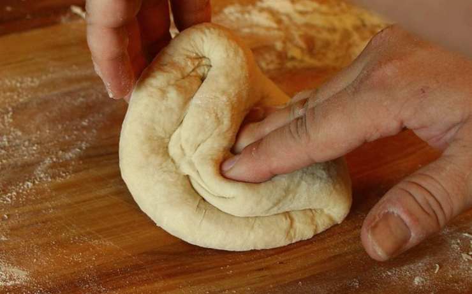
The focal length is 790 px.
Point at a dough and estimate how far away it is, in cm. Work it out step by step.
Pixel: (203, 138)
Endpoints: (150, 66), (287, 243)
Span in pixels = sqrt((287 - 150)^2 + (243 - 66)^2) = 224 px
Physical span: about 9.5 cm
Distance from the camera = focal length * physical span / span in pixels = 790 * 9.5 / 224 = 33.5 cm
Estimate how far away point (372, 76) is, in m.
0.286
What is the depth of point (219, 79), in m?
0.336
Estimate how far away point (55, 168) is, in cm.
37.2
